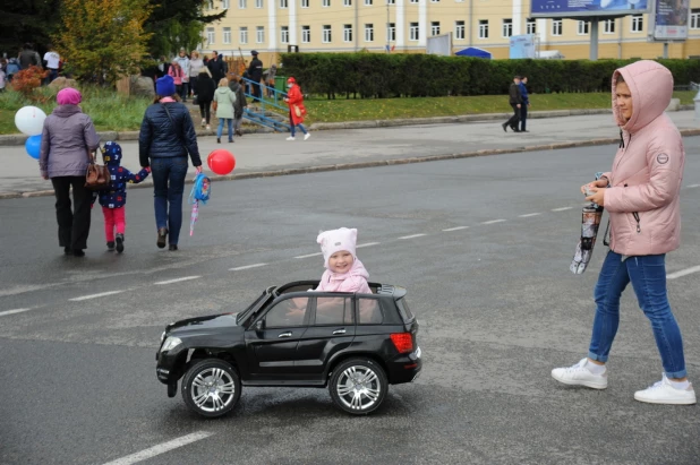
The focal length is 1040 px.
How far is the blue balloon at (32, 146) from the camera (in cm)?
1271.1
